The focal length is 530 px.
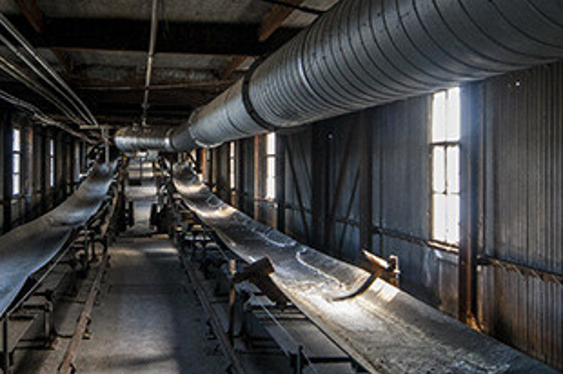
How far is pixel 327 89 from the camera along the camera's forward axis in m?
3.48

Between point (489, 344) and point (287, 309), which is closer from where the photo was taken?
point (489, 344)

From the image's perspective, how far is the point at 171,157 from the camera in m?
18.8

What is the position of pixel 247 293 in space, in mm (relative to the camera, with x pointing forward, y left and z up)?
(6079, 450, -1161)

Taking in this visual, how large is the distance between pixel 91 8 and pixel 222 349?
3.64 m

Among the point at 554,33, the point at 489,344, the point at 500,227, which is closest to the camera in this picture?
the point at 554,33

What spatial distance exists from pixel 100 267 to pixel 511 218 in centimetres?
636

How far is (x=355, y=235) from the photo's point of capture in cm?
710

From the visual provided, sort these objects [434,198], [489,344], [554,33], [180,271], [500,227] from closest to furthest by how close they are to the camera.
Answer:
[554,33] < [489,344] < [500,227] < [434,198] < [180,271]

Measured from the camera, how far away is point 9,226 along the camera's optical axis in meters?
10.5

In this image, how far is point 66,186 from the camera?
62.5ft

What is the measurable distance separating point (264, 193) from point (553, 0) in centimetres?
1035

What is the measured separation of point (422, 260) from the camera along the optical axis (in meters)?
5.62

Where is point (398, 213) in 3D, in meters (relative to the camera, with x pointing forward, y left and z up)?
(6.04, -1.09, -0.25)

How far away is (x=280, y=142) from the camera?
10259 mm

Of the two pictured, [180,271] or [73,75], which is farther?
[180,271]

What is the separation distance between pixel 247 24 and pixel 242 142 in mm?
8721

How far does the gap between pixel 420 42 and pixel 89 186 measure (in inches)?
557

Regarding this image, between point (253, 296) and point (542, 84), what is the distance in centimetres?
328

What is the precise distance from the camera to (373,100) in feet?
11.4

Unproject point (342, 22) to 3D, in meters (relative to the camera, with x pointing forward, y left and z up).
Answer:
(2.95, -0.28, 0.88)

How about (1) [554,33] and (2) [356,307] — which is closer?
(1) [554,33]

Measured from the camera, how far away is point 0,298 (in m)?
4.43
